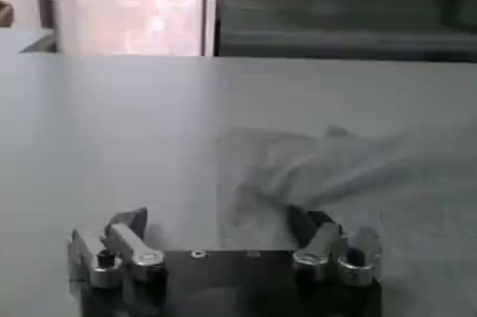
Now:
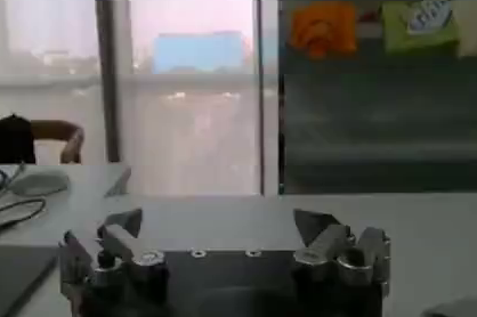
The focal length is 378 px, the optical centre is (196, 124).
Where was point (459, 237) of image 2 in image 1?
[355, 88]
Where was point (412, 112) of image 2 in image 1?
[352, 6]
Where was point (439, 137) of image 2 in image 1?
[372, 29]
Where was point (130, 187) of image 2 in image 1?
[68, 74]
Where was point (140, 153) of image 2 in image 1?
[78, 38]
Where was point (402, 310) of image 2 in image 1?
[284, 133]
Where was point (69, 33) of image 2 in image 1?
out of view
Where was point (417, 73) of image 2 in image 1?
out of view
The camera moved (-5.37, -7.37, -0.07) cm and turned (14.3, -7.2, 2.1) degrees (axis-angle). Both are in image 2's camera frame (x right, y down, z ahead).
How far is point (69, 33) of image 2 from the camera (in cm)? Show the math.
In image 1: out of view, so can't triangulate
Estimated depth ~ 176.7 cm
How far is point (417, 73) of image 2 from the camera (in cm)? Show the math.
In image 1: out of view, so can't triangulate
Estimated depth ~ 142.3 cm
